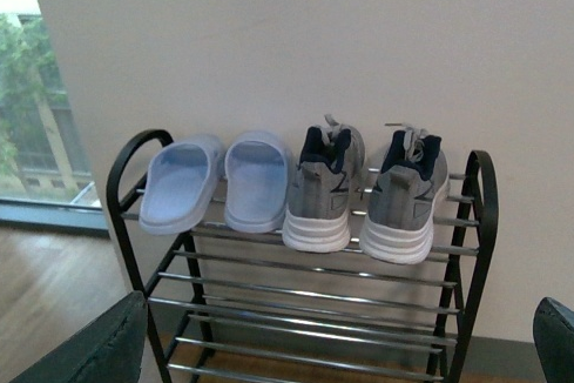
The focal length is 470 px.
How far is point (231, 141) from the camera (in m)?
0.659
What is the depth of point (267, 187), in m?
0.602
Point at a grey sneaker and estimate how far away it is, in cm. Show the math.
Location: (332, 156)
Edge pixels: (294, 179), (350, 189)
Span in pixels = √((350 − 294)² + (189 − 179)²) = 57 px
Physical span ≈ 6.5 cm
Distance = focal length × physical span / span in pixels = 470 × 6.5 / 57 = 53.6 cm
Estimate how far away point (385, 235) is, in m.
0.501
